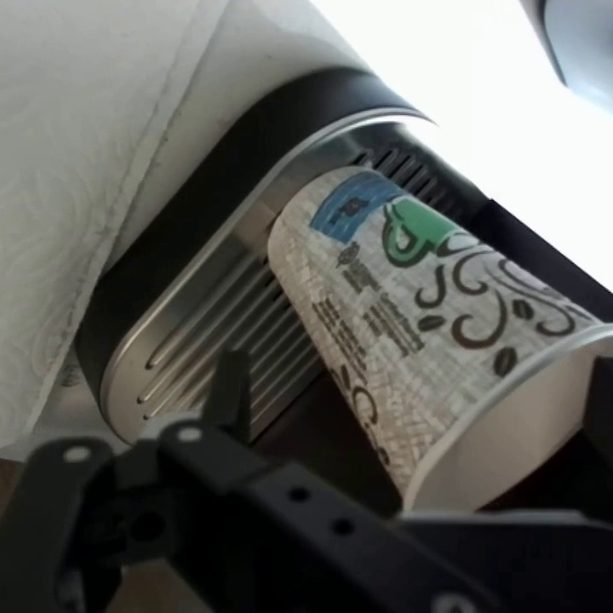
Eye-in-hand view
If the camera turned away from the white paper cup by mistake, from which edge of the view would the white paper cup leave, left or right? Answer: right
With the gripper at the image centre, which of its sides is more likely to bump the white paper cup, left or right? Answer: right
